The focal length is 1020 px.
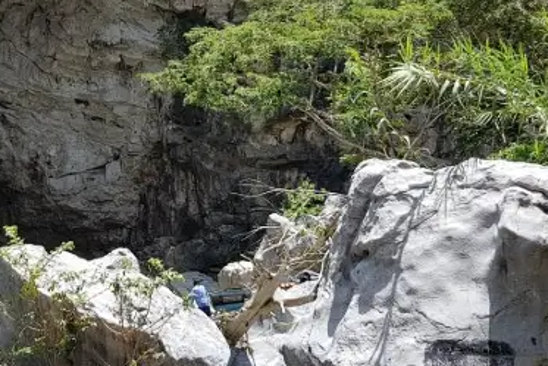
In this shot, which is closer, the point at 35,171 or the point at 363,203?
the point at 363,203

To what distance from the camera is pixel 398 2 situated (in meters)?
13.2

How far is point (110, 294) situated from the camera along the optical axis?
912 cm

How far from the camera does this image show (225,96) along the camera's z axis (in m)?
12.9

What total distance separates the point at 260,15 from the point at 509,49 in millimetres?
4886

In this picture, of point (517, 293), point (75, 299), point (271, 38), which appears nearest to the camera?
point (517, 293)

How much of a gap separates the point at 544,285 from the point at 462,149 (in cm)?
443

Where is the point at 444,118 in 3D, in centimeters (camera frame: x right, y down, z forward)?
(189, -73, 1149)

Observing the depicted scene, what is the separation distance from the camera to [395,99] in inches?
377

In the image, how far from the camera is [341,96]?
10267mm

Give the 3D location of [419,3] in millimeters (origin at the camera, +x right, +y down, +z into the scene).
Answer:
(1787, -2214, 12599)

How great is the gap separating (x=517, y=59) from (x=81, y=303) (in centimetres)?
473

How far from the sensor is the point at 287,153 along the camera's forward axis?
71.5 feet

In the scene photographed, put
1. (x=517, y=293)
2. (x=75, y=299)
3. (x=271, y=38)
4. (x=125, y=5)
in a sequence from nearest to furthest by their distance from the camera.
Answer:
(x=517, y=293) < (x=75, y=299) < (x=271, y=38) < (x=125, y=5)

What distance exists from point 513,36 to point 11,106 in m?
11.9

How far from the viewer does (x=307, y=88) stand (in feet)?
41.1

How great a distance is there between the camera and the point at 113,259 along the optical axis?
9704 mm

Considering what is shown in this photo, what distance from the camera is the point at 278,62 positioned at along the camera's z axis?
1419cm

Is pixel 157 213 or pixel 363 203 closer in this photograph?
pixel 363 203

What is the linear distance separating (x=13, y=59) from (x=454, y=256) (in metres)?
16.8

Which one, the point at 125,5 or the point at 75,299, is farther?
the point at 125,5

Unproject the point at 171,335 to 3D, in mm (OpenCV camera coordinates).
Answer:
(-925, 1362, 9156)

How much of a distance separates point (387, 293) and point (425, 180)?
2.76ft
